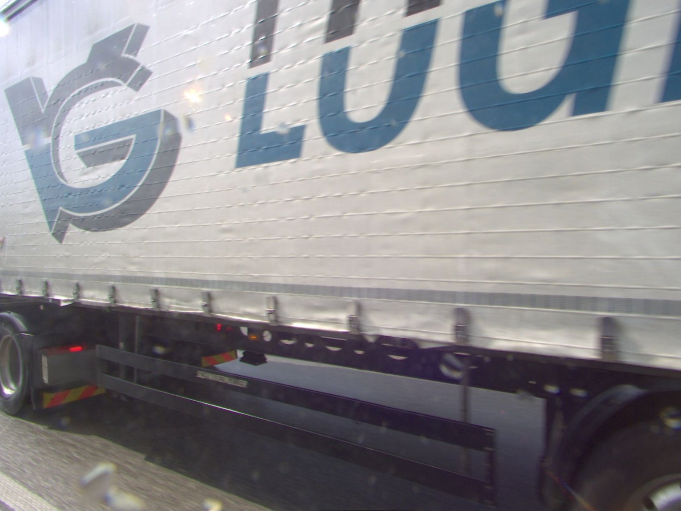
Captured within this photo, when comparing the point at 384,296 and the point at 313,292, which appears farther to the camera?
the point at 313,292

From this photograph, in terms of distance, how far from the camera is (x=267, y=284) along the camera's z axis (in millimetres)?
2355

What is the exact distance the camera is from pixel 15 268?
14.0 ft

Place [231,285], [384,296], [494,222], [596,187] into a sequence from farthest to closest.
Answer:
[231,285] > [384,296] > [494,222] > [596,187]

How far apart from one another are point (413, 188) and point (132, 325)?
402 cm

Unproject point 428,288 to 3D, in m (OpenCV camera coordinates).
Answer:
(0.37, 0.14, 1.74)

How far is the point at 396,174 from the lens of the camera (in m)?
1.98

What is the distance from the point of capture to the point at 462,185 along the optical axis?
1779 millimetres

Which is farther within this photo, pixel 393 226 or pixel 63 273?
pixel 63 273

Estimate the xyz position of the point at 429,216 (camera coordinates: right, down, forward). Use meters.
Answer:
(0.41, -0.17, 1.87)

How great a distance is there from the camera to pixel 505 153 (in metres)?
1.64

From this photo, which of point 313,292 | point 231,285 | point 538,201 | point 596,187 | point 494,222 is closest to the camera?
point 596,187

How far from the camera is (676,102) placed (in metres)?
1.36

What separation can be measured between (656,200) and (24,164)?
504 centimetres

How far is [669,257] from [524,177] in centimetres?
57

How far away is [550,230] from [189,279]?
2.16 meters

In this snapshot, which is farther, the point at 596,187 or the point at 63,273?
the point at 63,273

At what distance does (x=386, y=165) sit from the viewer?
200cm

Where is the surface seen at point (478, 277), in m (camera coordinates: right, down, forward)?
(0.59, 0.09, 1.75)

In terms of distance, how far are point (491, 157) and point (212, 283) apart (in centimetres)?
173

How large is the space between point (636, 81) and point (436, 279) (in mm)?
984

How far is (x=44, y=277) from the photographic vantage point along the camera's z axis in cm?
405

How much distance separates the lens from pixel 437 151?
1869 mm
